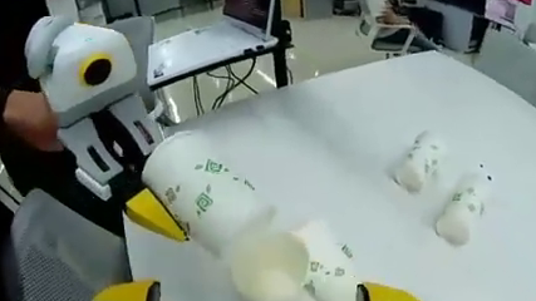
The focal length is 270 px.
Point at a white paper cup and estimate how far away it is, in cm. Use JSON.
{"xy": [217, 206], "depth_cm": 16.7}
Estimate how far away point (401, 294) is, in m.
0.088
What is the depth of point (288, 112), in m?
0.579
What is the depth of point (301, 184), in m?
0.413
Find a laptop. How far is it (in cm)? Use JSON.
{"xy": [242, 33], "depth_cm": 57.2}
